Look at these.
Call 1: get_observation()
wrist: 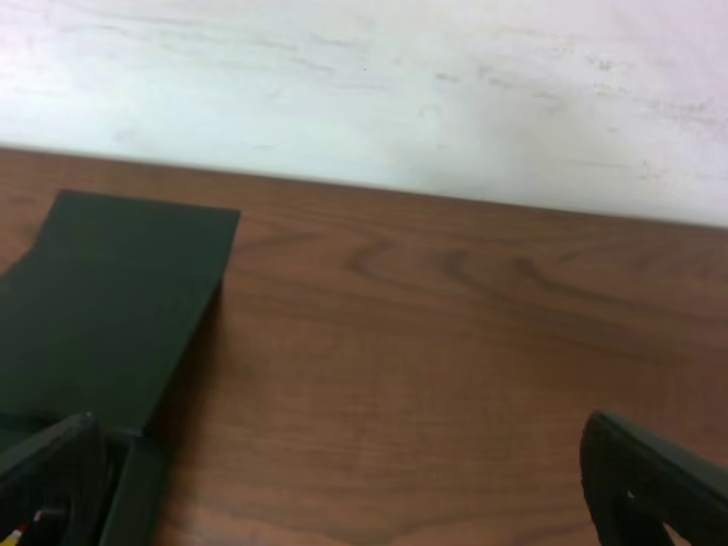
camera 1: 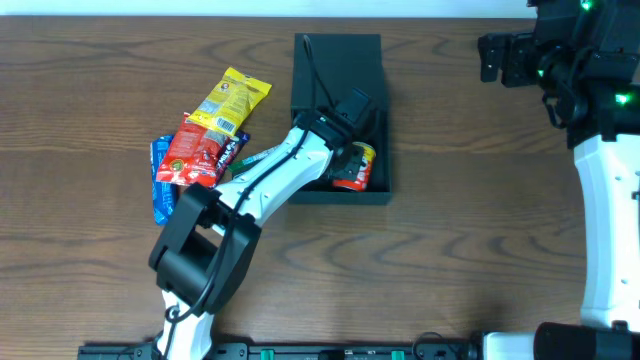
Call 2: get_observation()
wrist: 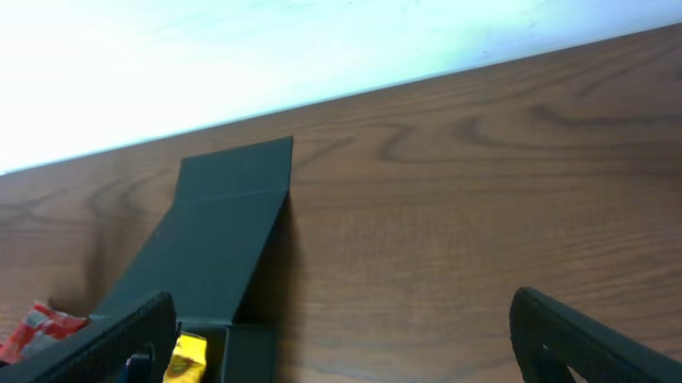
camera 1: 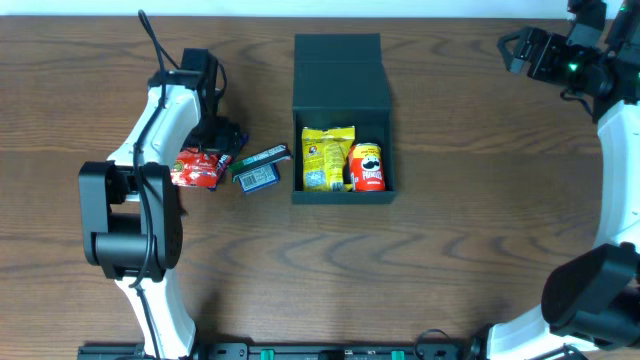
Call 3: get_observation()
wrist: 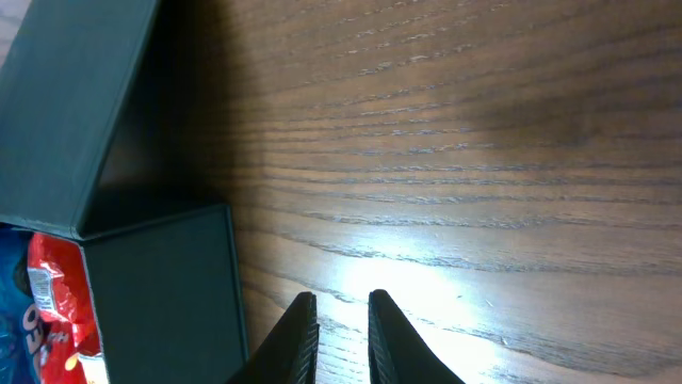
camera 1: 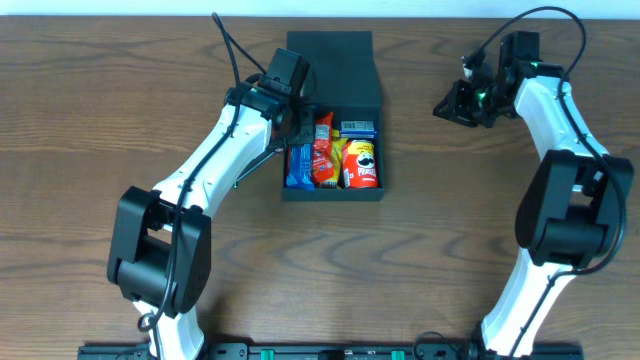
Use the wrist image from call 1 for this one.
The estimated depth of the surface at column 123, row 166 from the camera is 53.4 cm.
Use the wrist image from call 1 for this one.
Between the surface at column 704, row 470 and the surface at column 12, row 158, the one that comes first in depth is the surface at column 704, row 470.
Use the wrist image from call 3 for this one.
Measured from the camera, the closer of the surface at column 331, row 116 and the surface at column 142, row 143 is the surface at column 331, row 116.
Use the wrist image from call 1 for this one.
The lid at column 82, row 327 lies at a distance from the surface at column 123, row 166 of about 21.9 cm.
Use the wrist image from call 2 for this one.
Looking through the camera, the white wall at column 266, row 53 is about 43.8 cm away.
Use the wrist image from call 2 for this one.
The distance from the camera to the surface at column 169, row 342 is 9.4 cm.
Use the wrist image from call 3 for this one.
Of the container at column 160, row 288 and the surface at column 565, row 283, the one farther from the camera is the container at column 160, row 288.
